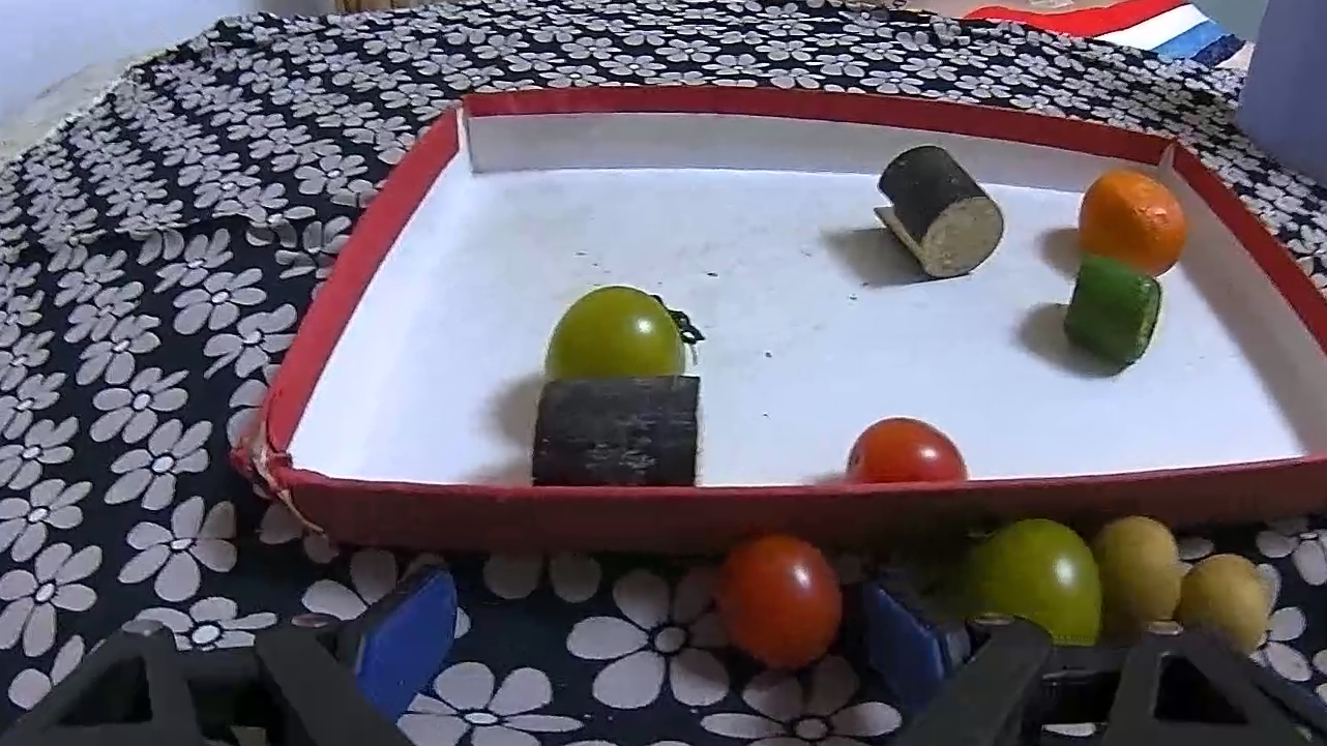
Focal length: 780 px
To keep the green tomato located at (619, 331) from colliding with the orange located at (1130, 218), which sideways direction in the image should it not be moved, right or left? Right
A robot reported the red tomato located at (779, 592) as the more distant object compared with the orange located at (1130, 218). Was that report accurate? No
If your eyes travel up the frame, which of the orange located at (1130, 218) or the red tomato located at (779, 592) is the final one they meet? The orange
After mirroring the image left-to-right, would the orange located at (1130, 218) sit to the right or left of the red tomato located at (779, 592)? Left
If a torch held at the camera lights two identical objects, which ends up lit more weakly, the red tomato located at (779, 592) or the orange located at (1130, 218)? The orange
